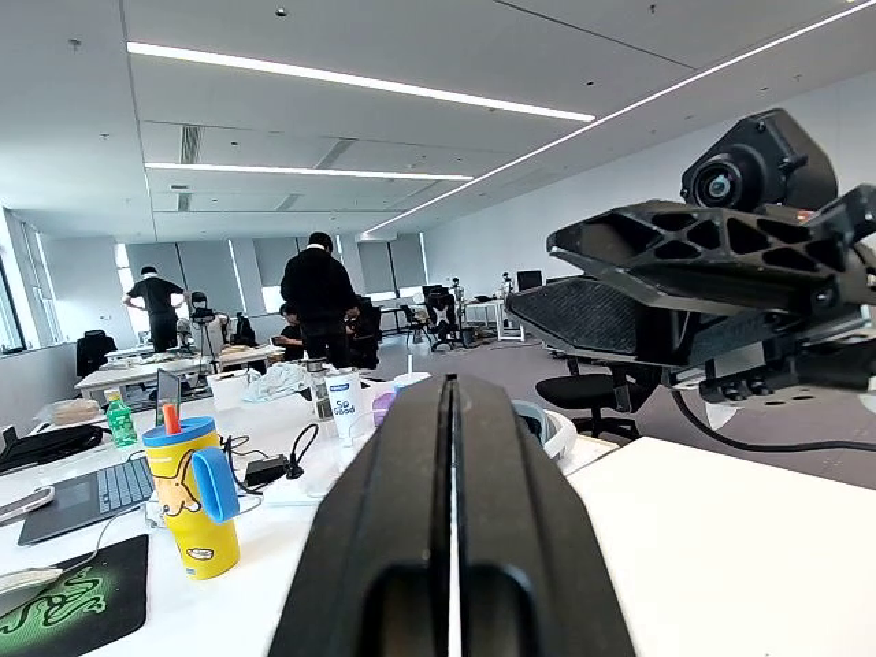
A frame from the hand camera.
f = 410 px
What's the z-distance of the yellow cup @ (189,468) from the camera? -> 52.7 cm
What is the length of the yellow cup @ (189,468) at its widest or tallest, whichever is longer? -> 20.4 cm
